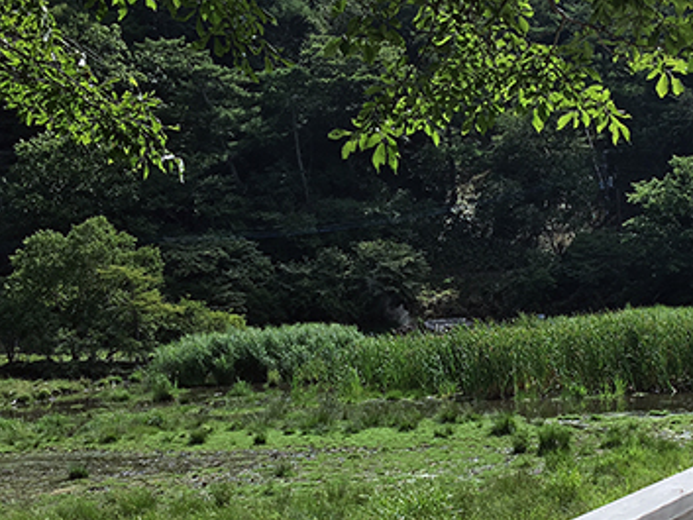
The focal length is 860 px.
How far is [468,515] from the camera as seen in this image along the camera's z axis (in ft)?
22.1

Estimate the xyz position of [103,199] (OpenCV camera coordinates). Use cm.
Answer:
(-1338, -330, 5102)

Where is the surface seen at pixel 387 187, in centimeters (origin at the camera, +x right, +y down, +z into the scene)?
(295, -498, 6010)

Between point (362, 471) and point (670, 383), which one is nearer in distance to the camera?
point (362, 471)

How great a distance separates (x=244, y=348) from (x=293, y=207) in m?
30.1

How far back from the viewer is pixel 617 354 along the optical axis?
17.4 m

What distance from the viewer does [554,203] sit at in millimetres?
55812

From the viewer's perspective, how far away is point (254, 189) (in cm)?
5860

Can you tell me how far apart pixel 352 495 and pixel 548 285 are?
42.9 meters

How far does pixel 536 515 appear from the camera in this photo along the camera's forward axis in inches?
257

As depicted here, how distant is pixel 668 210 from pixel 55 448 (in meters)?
39.5

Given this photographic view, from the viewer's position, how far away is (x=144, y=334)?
114 ft

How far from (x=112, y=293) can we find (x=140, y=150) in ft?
95.4

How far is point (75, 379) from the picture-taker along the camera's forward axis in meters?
32.0

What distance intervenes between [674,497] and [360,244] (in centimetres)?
4679

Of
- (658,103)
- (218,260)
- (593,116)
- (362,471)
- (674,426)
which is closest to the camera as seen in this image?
(593,116)

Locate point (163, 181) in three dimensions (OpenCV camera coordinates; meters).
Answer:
(-10.40, -4.47, 52.59)

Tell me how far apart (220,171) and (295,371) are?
3930 centimetres

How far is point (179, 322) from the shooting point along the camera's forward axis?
1449 inches

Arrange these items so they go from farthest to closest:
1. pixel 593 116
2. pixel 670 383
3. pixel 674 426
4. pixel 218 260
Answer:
pixel 218 260 → pixel 670 383 → pixel 674 426 → pixel 593 116

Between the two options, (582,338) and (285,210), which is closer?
(582,338)

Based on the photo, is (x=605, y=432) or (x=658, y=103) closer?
(x=605, y=432)

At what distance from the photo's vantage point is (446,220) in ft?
188
